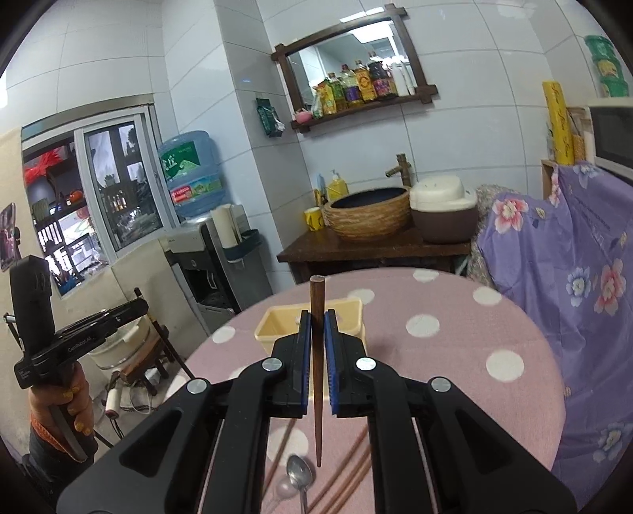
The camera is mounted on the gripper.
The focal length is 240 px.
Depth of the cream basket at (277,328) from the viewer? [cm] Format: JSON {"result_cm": 35.1}
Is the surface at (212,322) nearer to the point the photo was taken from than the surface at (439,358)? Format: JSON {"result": false}
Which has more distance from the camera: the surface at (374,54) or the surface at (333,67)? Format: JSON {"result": "surface at (333,67)"}
